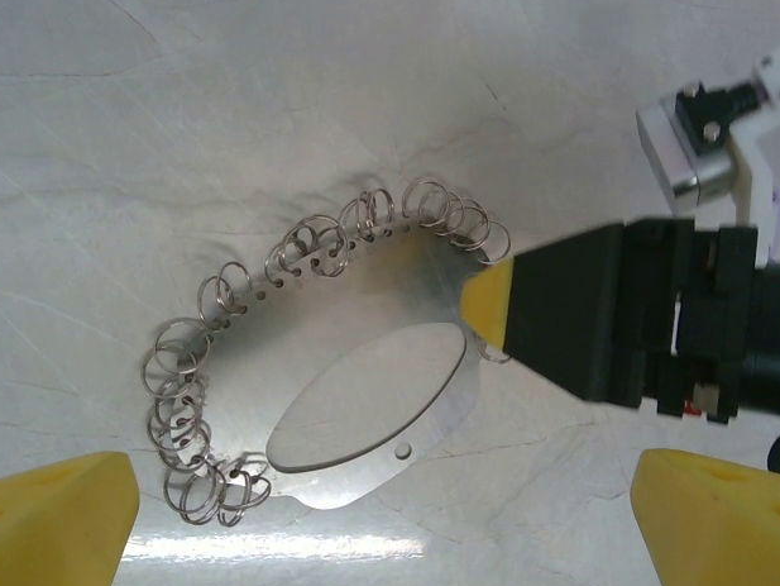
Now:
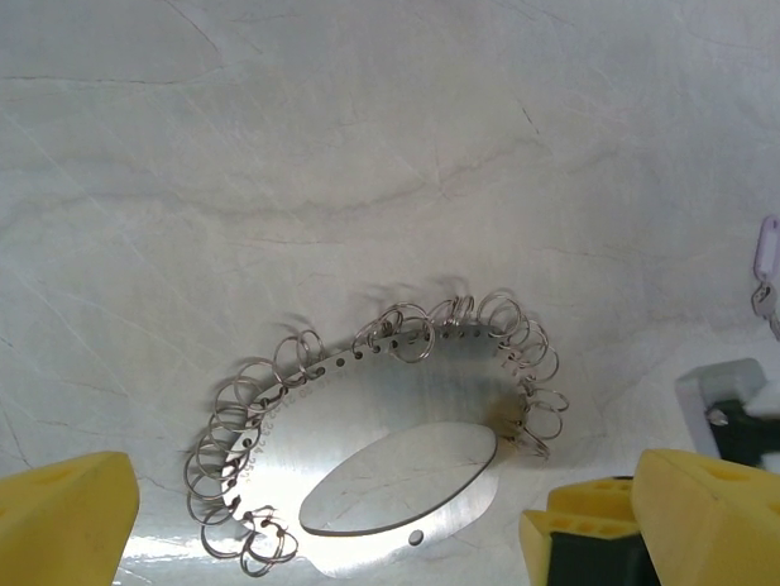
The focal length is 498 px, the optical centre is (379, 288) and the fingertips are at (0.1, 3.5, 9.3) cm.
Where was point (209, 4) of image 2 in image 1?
out of view
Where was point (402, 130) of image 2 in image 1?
[357, 114]
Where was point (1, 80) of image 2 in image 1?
out of view
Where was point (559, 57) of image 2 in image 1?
[525, 30]
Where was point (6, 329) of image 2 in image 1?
out of view
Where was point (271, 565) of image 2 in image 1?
[242, 511]
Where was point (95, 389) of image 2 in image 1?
[44, 388]
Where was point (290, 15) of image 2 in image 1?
[230, 0]
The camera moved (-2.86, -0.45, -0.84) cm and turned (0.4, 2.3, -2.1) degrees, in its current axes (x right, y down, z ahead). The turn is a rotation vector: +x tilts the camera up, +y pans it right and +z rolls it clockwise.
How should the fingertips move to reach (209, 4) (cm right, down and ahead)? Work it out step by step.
Same point in image 1: out of view, so can't triangulate
Depth ≈ 20.4 cm
Right of the camera ≈ -7.1 cm
Down from the camera ≈ -11.8 cm
From the fingertips = (right, down, depth) − fingertips = (-7.1, -11.8, 20.4) − (0.1, 3.5, 9.3) = (-7.2, -15.3, 11.1) cm
Is that point where the fingertips would close? no
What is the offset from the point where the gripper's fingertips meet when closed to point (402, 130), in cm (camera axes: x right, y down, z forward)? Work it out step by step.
Same point in image 1: (357, 114)
Lens distortion: small
Corrected for the turn = (357, 114) rotated by (-0.4, -2.3, 2.1) degrees = (343, 116)
Parallax in x = 343 − 402 = -59 px
Pixels from centre = 343 − 379 = -36 px
Depth = (focal length × move right − pixels from centre × move ahead) / parallax = (498 × (-2.86) − (-36) × (-0.84)) / (-59) = (-1424.28 − 30.24) / (-59) = -1454.52 / (-59) = 24.7 cm
Right of the camera = (x − centre x) × depth / focal length = (402 − 379) × 24.7 / 498 = 1.1 cm
Down from the camera = (y − centre y) × depth / focal length = (130 − 288) × 24.7 / 498 = -7.8 cm
From the fingertips = (right, down, depth) − fingertips = (1.1, -7.8, 24.7) − (0.1, 3.5, 9.3) = (1.0, -11.3, 15.4) cm
Is that point where the fingertips would close? no
